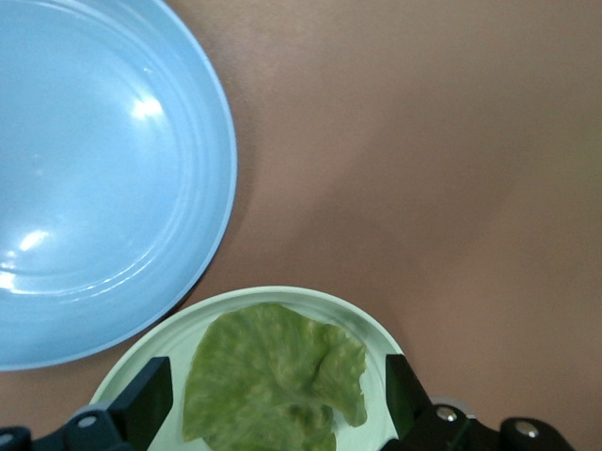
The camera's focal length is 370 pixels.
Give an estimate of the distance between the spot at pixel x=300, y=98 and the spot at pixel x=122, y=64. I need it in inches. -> approx. 3.8 inches
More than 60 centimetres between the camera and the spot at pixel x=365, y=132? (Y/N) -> N
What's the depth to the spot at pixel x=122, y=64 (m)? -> approx. 0.183 metres
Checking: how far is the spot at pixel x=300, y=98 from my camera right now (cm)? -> approx. 21.7 centimetres
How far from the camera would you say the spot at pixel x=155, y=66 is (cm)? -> approx. 18.3 centimetres
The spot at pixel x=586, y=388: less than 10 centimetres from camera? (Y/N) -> N
